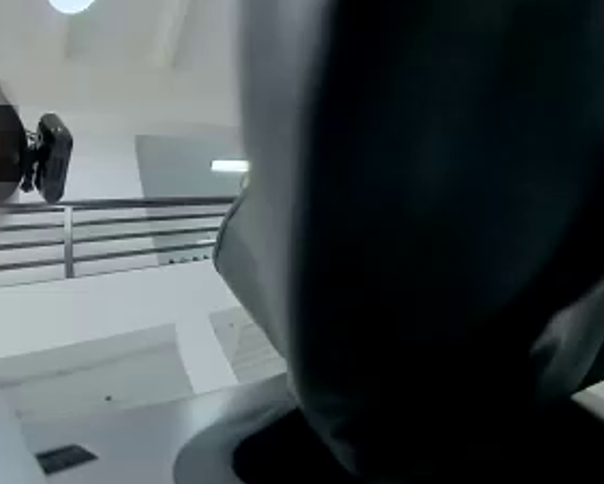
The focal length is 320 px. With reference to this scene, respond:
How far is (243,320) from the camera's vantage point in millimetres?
2585

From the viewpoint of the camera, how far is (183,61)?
497.0cm

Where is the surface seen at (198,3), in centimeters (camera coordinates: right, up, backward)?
(-183.2, 343.7, -440.7)

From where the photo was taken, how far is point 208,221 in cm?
319.3

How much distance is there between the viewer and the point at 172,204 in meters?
3.174

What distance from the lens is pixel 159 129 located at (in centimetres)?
404.1

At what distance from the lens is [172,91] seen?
14.863 feet

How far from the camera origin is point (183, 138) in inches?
169.64

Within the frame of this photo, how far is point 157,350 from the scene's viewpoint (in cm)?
229.4

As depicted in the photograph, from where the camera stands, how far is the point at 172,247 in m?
2.868

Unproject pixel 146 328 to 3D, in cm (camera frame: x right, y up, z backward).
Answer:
(-101.3, -55.0, -217.2)
